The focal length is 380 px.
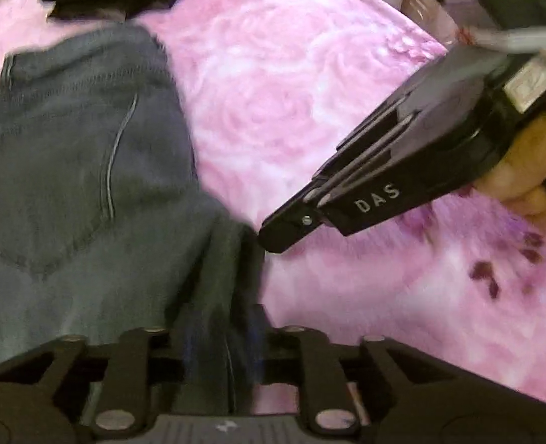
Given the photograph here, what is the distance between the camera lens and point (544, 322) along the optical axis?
206 mm

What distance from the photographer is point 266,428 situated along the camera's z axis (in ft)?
0.191

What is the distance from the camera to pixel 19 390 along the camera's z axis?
56 millimetres

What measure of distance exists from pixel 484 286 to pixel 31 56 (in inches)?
17.83

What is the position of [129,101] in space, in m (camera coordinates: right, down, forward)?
(-0.123, -0.106, 0.296)

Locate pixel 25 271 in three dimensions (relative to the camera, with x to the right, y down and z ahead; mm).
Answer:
(-181, 37, 229)

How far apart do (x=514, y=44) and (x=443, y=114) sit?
0.141 feet

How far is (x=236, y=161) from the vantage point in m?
0.287

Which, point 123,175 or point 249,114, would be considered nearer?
point 123,175

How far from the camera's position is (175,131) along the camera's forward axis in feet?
0.933

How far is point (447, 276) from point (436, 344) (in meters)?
0.047

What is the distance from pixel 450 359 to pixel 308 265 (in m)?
0.113

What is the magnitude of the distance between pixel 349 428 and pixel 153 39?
40.1 cm

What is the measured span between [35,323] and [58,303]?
24 mm

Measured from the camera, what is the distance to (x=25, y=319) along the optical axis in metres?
0.212

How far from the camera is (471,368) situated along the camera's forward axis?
200mm

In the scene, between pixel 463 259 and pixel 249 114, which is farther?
pixel 249 114

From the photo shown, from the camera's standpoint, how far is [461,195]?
257 mm

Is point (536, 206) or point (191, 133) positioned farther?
point (191, 133)

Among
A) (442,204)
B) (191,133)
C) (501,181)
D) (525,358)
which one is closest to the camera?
(501,181)

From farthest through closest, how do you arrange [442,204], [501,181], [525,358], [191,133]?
[191,133] → [442,204] → [525,358] → [501,181]

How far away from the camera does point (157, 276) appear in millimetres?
214

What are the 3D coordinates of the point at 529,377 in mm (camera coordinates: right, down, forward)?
(175, 101, 191)
